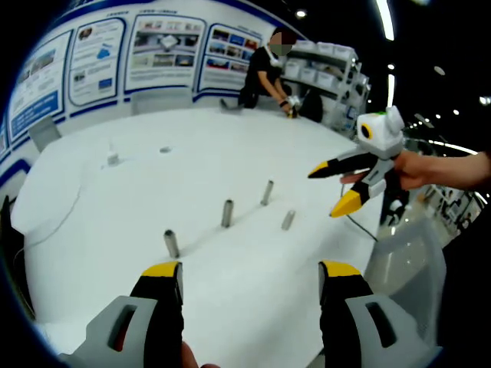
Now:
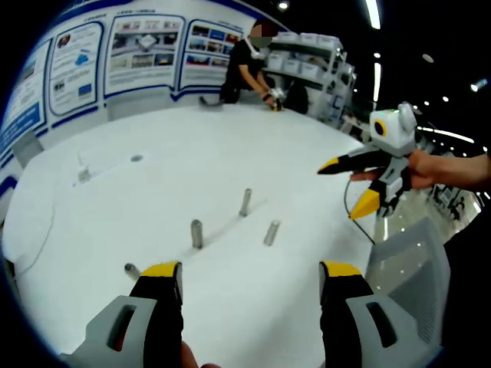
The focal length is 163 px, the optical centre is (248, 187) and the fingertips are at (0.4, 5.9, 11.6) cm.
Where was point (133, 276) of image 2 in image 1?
[170, 243]
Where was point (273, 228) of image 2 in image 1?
[289, 217]
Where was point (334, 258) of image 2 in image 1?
[336, 256]
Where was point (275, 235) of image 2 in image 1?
[291, 222]
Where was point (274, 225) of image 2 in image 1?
[290, 215]
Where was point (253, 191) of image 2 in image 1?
[274, 184]
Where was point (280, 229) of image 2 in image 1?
[295, 218]
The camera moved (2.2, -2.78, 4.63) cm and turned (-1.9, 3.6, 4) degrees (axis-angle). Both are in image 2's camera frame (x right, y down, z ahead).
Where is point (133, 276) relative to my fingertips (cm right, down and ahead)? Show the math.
Same point in image 1: (170, 243)
Lens distortion: too large to triangulate
Estimated depth ≈ 12.8 cm
Right of the camera ≈ -12.8 cm
Down from the camera ≈ 9.9 cm
Offset = (right, down, depth) − fingertips = (-12.8, 9.9, 12.8) − (0.4, 5.9, 11.6) = (-13.2, 4.0, 1.2) cm
Between the fingers? no
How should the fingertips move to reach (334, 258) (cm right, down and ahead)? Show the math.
Same point in image 1: (336, 256)
Lens distortion: too large to triangulate
Estimated depth ≈ 24.7 cm
Right of the camera ≈ 15.6 cm
Down from the camera ≈ 13.0 cm
Offset = (right, down, depth) − fingertips = (15.6, 13.0, 24.7) − (0.4, 5.9, 11.6) = (15.2, 7.1, 13.1) cm
Between the fingers? no
